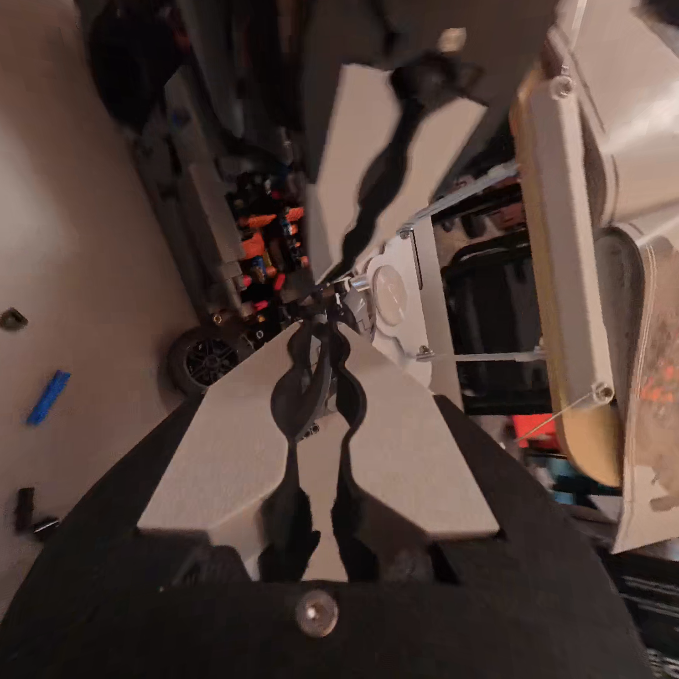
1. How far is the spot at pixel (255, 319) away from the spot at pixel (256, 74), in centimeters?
Around 12.2 cm, point to point.
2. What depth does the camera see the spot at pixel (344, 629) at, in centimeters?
About 4.6 cm.
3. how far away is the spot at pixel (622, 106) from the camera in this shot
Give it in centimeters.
The spot at pixel (622, 106) sits about 24.7 cm away.
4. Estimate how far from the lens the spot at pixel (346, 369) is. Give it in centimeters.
10.4 cm.
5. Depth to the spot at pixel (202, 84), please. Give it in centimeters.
Approximately 18.2 cm.
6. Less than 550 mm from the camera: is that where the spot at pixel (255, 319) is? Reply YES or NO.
YES.
